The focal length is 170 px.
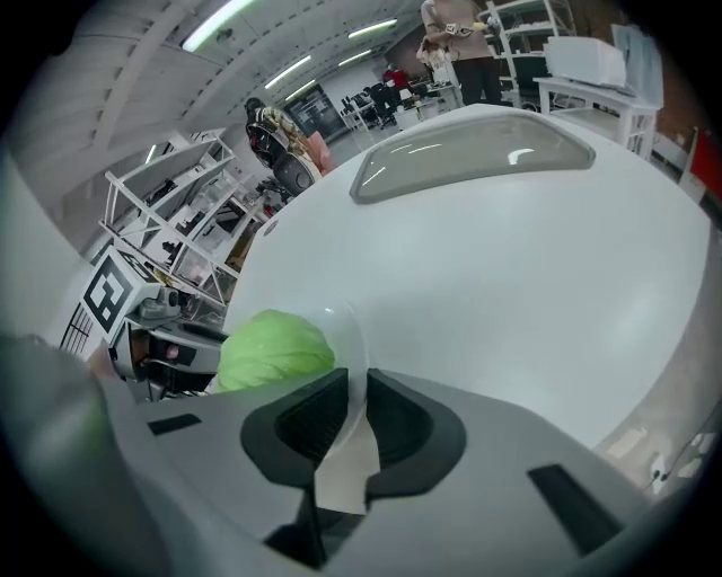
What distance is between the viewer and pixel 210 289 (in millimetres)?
1681

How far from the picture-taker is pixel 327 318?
0.170 m

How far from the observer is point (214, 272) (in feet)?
4.590

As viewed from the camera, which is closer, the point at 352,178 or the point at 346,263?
the point at 346,263

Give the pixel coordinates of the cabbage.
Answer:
(274, 349)

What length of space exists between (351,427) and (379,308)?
0.336 feet

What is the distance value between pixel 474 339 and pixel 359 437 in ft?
0.359

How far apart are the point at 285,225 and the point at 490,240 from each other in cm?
39.7

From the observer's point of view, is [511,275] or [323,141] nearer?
[511,275]

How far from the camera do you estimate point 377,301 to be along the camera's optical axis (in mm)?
150

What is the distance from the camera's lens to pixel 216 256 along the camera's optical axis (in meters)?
1.376

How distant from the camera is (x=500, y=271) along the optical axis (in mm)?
107

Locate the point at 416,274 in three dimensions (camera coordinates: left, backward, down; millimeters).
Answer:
(-49, -143, -10)

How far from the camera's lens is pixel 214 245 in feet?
4.664

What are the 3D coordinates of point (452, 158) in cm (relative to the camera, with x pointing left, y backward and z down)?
(-13.3, -19.4, -18.3)

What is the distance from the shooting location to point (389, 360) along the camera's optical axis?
118 mm

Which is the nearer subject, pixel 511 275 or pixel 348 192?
pixel 511 275

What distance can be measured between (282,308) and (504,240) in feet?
0.844
